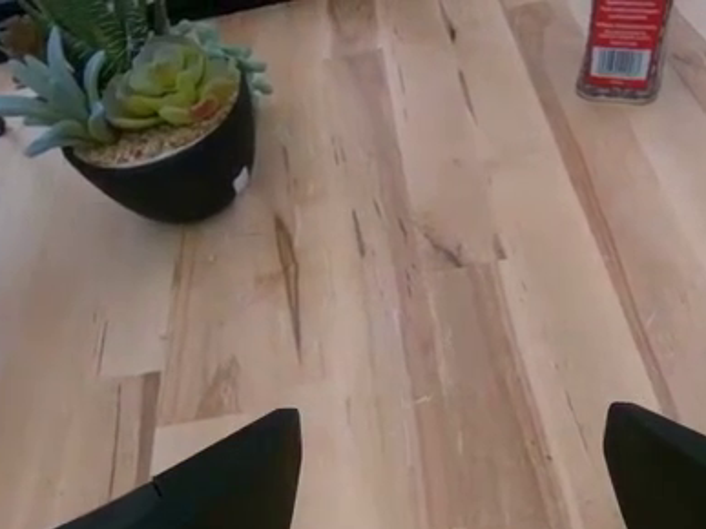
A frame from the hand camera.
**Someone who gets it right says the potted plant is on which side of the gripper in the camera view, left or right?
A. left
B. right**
A. left

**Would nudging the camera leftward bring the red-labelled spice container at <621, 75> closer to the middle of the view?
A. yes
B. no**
B. no

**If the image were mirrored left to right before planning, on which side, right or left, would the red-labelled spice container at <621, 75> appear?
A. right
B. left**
B. left

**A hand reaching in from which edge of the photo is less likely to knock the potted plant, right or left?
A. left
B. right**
B. right

